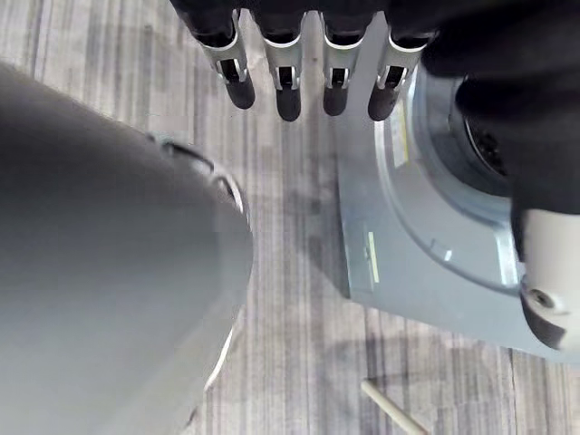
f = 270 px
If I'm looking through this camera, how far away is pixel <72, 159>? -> Approx. 9.4 cm
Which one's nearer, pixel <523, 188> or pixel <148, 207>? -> Pixel <523, 188>
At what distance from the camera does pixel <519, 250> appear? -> Approx. 10.1 cm
